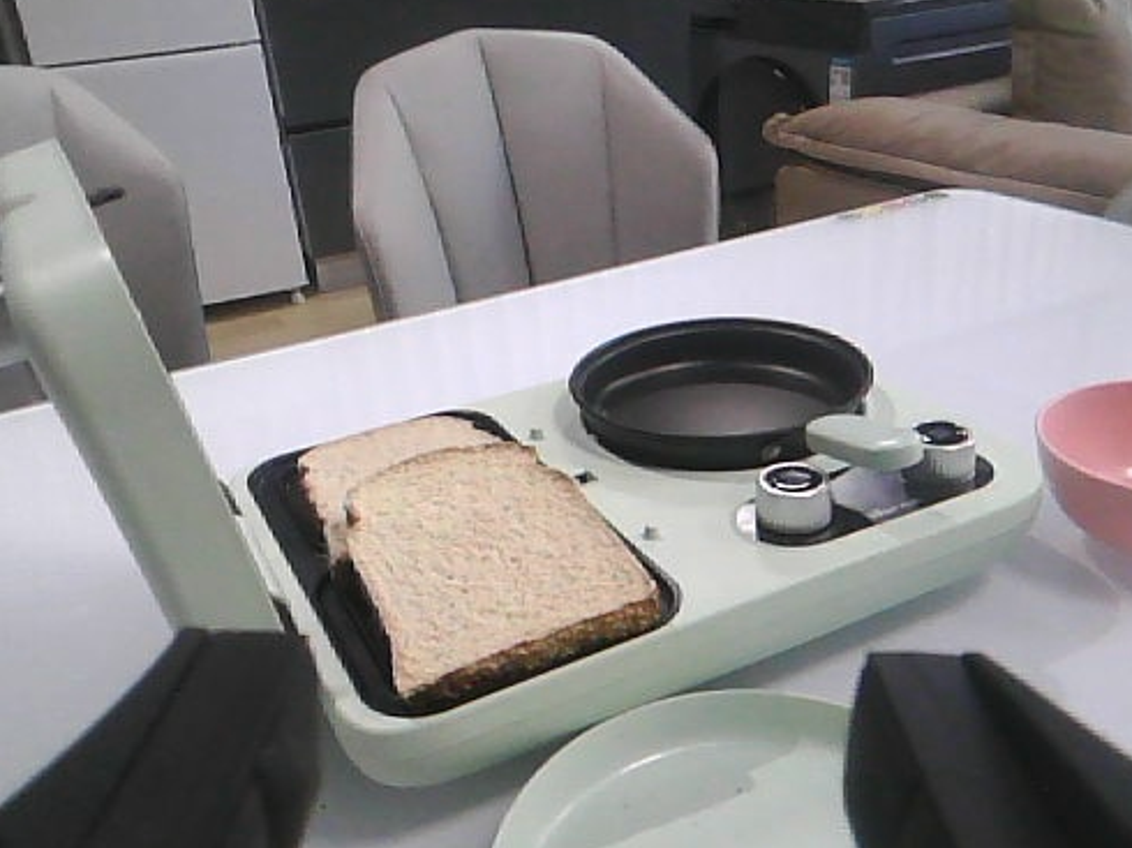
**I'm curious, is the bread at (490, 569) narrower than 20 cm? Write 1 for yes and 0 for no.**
1

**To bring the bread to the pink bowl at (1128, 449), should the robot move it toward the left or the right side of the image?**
right

